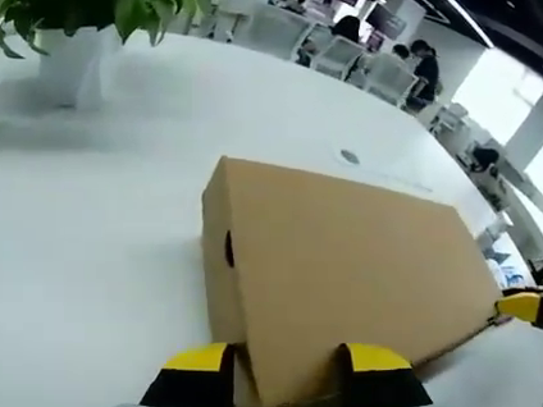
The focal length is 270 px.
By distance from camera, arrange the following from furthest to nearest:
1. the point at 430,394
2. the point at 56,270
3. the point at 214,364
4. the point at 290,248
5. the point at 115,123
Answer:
the point at 115,123
the point at 430,394
the point at 56,270
the point at 290,248
the point at 214,364

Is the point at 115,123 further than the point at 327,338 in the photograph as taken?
Yes

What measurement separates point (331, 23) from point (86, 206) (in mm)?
3362

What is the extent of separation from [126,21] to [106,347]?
28.8 centimetres

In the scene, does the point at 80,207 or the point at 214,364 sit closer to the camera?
the point at 214,364

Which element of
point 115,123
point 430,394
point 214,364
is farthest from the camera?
point 115,123

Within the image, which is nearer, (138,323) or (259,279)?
(259,279)

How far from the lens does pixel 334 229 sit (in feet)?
0.53

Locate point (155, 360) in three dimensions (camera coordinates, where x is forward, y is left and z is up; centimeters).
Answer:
(15.3, 8.2, -10.6)

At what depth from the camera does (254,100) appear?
1.655 ft

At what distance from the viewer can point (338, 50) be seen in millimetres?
2395

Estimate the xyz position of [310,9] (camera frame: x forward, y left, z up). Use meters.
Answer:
(2.638, -0.436, 2.353)

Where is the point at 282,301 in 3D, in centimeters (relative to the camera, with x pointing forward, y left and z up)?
(12.0, -0.5, -4.5)

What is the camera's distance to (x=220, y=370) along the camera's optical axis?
8.3 cm

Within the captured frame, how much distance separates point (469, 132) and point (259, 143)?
15.935 ft

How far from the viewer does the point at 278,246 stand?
0.460ft

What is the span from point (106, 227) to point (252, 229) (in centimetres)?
15.4

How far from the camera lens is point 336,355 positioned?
0.11m

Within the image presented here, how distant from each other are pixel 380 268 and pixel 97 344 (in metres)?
0.20

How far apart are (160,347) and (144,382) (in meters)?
0.03

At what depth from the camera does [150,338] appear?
0.16m

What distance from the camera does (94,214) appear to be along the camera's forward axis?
0.703 feet

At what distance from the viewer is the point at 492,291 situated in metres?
0.20
